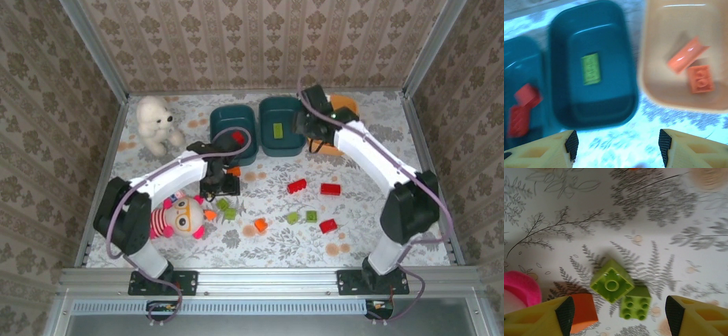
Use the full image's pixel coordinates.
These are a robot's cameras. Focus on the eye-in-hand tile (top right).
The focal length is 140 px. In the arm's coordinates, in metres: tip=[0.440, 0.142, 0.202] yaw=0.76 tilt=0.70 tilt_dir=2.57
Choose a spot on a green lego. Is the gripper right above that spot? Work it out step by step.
Green lego: pixel (590, 68)
Going straight down, the gripper lands at: (636, 123)
Offset right in the picture: about -0.092 m
Offset up in the picture: about 0.116 m
Picture right, in the arm's axes = (cos(yaw), sin(yaw)) = (cos(0.76), sin(0.76)) = (0.725, 0.689)
Picture up, in the arm's axes = (-sin(yaw), cos(yaw)) = (-0.689, 0.725)
Move = offset right * picture right + offset up * picture up = -0.092 * (0.725, 0.689) + 0.116 * (-0.689, 0.725) = (-0.147, 0.021) m
New position = tip + move = (0.440, 0.142) + (-0.147, 0.021) = (0.293, 0.163) m
Distance to move = sqrt((-0.147)^2 + 0.021^2) = 0.148 m
Lined up (within 0.02 m)? 0.148 >= 0.02, so no
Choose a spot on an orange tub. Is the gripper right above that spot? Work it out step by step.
Orange tub: pixel (651, 84)
Going straight down, the gripper lands at: (636, 123)
Offset right in the picture: about 0.034 m
Offset up in the picture: about 0.077 m
Picture right, in the arm's axes = (cos(yaw), sin(yaw)) = (cos(0.76), sin(0.76)) = (0.725, 0.689)
Picture up, in the arm's axes = (-sin(yaw), cos(yaw)) = (-0.689, 0.725)
Move = offset right * picture right + offset up * picture up = 0.034 * (0.725, 0.689) + 0.077 * (-0.689, 0.725) = (-0.028, 0.079) m
New position = tip + move = (0.440, 0.142) + (-0.028, 0.079) = (0.412, 0.221) m
Distance to move = sqrt((-0.028)^2 + 0.079^2) = 0.084 m
Lined up (within 0.02 m)? 0.084 >= 0.02, so no
